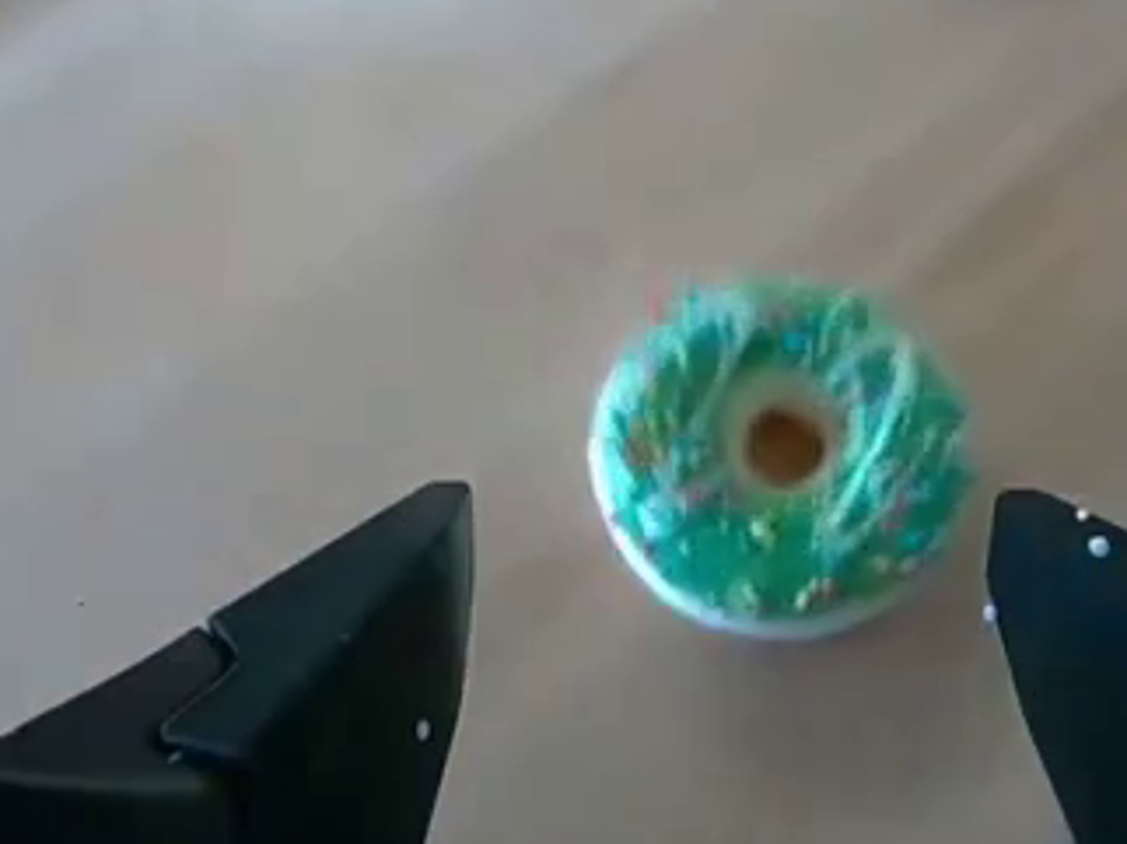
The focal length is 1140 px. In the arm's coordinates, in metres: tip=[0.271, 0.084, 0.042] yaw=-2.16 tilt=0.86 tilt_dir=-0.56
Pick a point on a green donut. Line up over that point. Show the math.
Green donut: at (775, 453)
Spot straight below the gripper: (748, 645)
Error right in the picture: about 0.005 m
Error up in the picture: about 0.024 m
Picture right, in the arm's axes = (cos(yaw), sin(yaw)) = (cos(-2.16), sin(-2.16)) = (-0.556, -0.831)
Picture up, in the arm's axes = (-sin(yaw), cos(yaw)) = (0.831, -0.556)
Move = error right * picture right + error up * picture up = 0.005 * (-0.556, -0.831) + 0.024 * (0.831, -0.556) = (0.017, -0.017) m
Target = tip + move = (0.271, 0.084) + (0.017, -0.017) = (0.288, 0.067) m
Distance to move = sqrt(0.017^2 + (-0.017)^2) = 0.024 m
Lined up before moving (within 0.02 m)? 0.024 >= 0.02, so no
